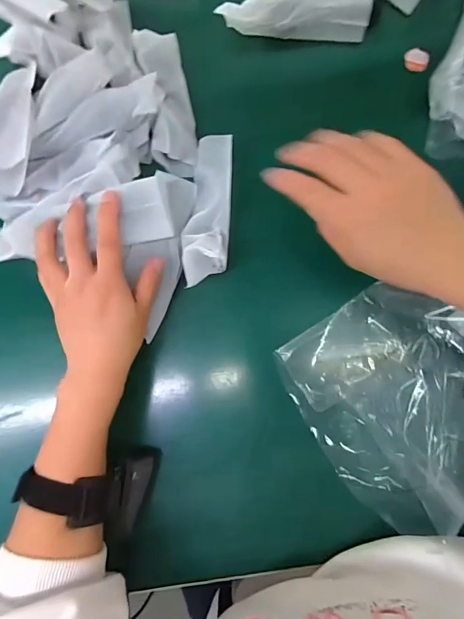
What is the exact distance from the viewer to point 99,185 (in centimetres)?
32.1

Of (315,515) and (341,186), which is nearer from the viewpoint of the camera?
(341,186)

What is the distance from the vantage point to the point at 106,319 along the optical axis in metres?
0.30

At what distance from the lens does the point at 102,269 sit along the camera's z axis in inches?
11.86

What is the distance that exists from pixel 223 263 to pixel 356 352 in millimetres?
154

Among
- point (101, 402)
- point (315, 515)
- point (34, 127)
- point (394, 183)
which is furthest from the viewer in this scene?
point (315, 515)

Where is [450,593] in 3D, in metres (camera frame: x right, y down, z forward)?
(0.153, 0.199, 0.250)

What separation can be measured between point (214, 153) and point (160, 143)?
0.166 ft

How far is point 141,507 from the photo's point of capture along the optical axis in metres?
0.33

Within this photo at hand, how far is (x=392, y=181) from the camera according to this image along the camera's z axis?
233 mm

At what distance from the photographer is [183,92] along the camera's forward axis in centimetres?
35.7

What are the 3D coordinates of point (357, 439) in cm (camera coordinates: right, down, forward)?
(11.8, 12.2, 33.6)

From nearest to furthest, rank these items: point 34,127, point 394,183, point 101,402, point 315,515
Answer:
point 394,183 → point 101,402 → point 34,127 → point 315,515

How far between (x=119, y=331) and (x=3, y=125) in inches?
8.67

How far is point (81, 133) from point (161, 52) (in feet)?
0.39

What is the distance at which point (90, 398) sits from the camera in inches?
11.30

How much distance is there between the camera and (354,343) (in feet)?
1.13

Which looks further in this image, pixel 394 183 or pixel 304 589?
pixel 304 589

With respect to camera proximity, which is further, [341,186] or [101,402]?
[101,402]

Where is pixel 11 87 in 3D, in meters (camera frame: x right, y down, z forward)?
(-0.216, -0.217, 0.350)

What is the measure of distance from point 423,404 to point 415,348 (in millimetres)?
52

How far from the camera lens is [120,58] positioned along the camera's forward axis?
35.5 cm

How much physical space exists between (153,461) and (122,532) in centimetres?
6.1
